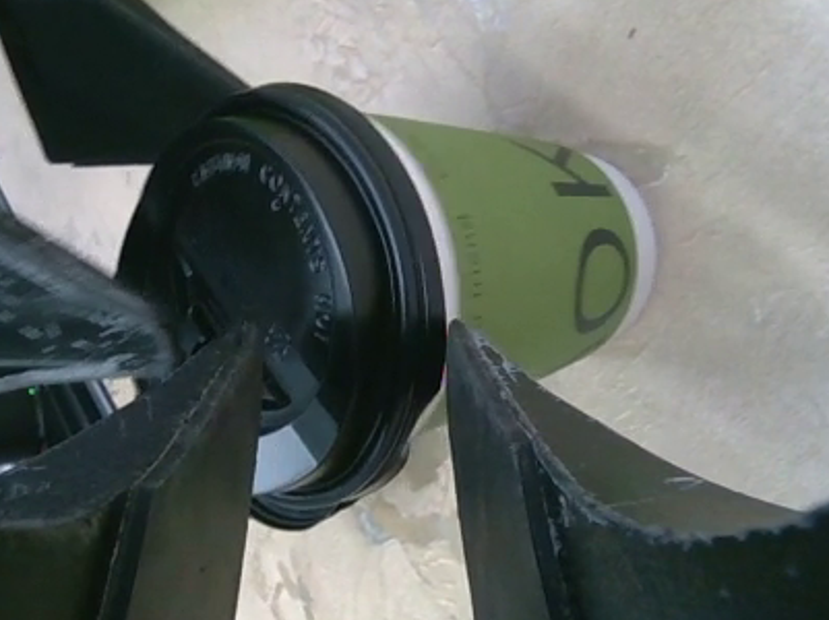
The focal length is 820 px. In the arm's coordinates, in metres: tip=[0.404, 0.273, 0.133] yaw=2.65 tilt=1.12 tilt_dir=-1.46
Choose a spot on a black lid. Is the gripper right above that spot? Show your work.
Black lid: at (280, 220)
Going straight down, the gripper lands at: (349, 339)
Offset right in the picture: about -0.010 m
Offset up in the picture: about 0.022 m
Picture right, in the arm's axes = (cos(yaw), sin(yaw)) = (cos(2.65), sin(2.65)) = (-0.882, 0.472)
Picture up, in the arm's axes = (-sin(yaw), cos(yaw)) = (-0.472, -0.882)
Move = offset right * picture right + offset up * picture up = -0.010 * (-0.882, 0.472) + 0.022 * (-0.472, -0.882) = (-0.002, -0.024) m
Goal = tip + move = (0.404, 0.273) + (-0.002, -0.024) = (0.402, 0.249) m
Length of the move = sqrt((-0.002)^2 + (-0.024)^2) = 0.024 m
Lined up (within 0.02 m)? 0.024 >= 0.02, so no
